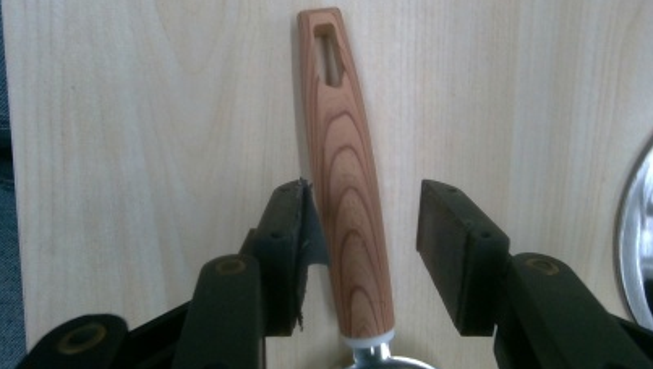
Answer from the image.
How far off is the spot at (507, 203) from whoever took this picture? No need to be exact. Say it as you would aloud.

One hundred fifty-four millimetres

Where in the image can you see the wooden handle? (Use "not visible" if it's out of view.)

(345, 177)

